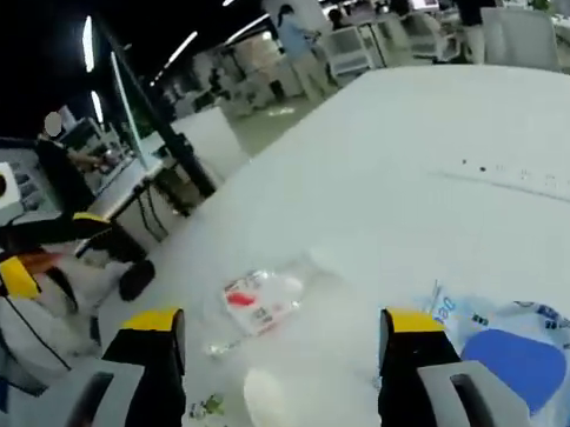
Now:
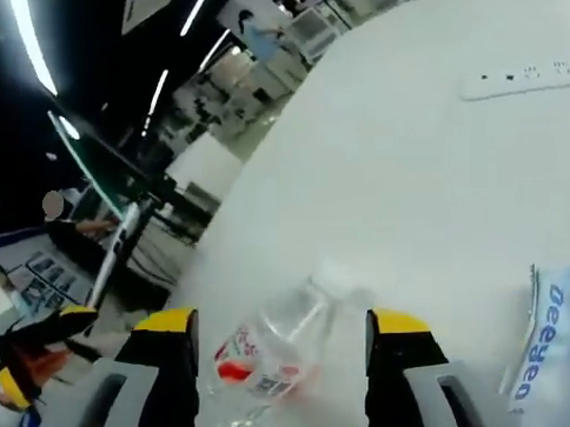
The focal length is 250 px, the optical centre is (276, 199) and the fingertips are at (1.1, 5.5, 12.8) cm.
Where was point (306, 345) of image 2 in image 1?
[290, 296]
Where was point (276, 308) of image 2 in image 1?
[266, 269]
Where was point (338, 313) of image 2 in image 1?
[315, 282]
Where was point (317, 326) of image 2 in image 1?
[300, 285]
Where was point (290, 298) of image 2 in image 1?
[276, 263]
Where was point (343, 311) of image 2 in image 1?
[318, 281]
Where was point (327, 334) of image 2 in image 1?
[303, 294]
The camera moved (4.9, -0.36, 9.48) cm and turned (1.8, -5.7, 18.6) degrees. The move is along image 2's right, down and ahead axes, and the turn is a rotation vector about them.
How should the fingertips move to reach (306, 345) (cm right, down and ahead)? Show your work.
Match in image 1: (290, 296)
Lens distortion: too large to triangulate
Estimated depth ≈ 13.9 cm
Right of the camera ≈ 1.9 cm
Down from the camera ≈ 9.3 cm
From the fingertips = (right, down, depth) - fingertips = (1.9, 9.3, 13.9) - (1.1, 5.5, 12.8) = (0.8, 3.8, 1.1) cm
Would closing now pinch that exact spot? no
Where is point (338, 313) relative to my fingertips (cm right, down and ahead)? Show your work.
Match in image 1: (315, 282)
Lens distortion: too large to triangulate
Estimated depth ≈ 17.1 cm
Right of the camera ≈ 4.7 cm
Down from the camera ≈ 8.7 cm
From the fingertips = (right, down, depth) - fingertips = (4.7, 8.7, 17.1) - (1.1, 5.5, 12.8) = (3.6, 3.2, 4.3) cm
Would closing now pinch that exact spot? no
